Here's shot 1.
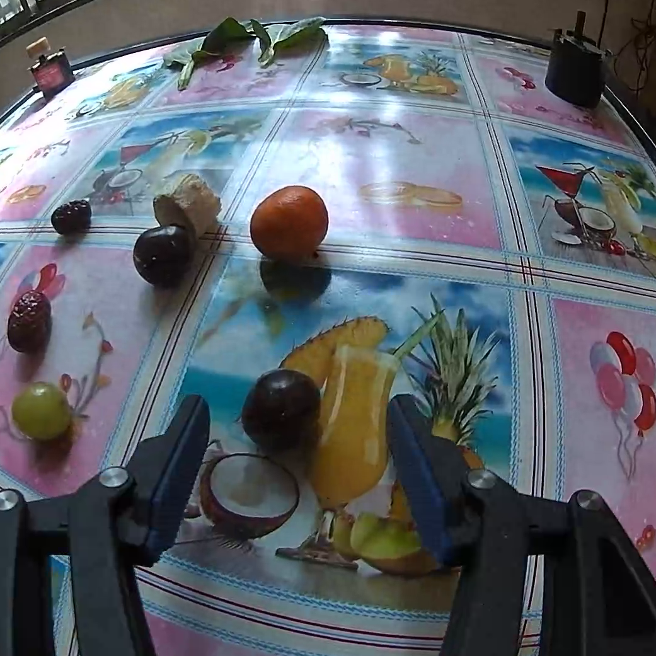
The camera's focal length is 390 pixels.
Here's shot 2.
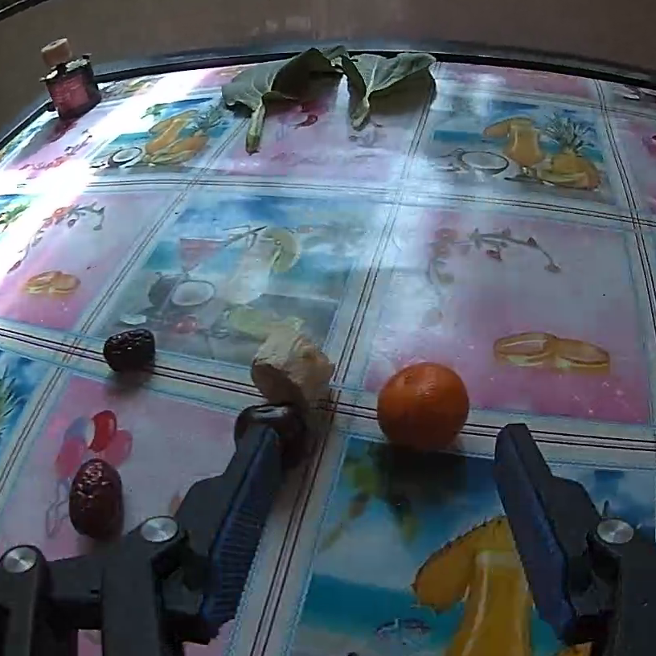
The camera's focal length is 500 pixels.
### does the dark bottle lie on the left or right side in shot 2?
Left

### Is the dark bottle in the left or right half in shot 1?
Left

